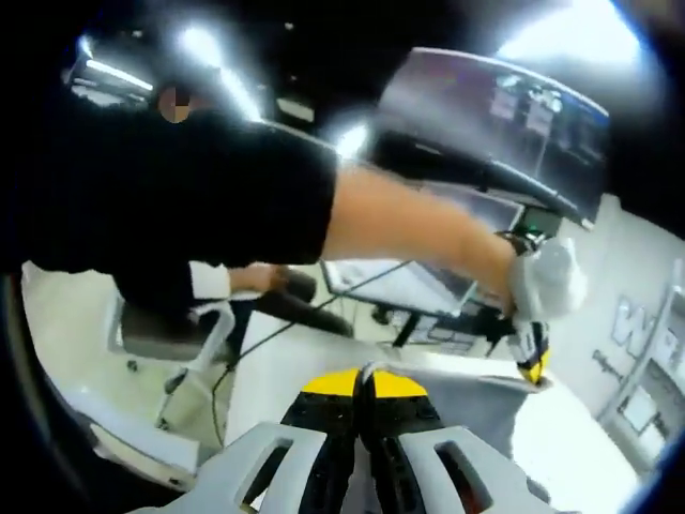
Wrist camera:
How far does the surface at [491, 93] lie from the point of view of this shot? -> Around 0.353 metres.
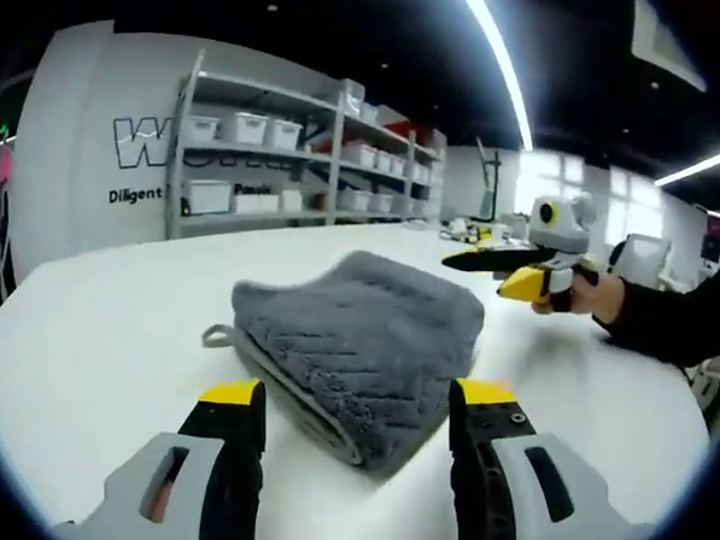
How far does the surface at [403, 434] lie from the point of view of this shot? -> Around 0.116 metres.
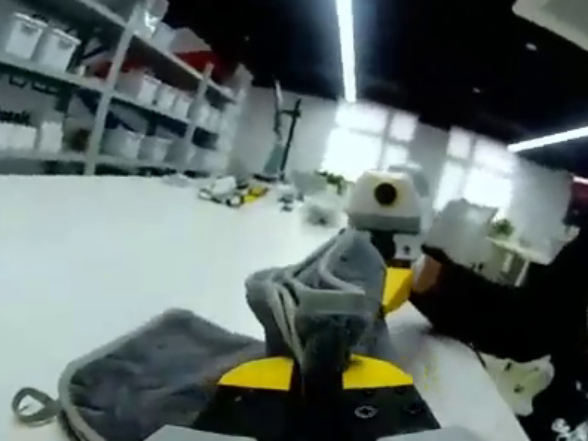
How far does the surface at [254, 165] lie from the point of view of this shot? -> Around 5.792 metres.
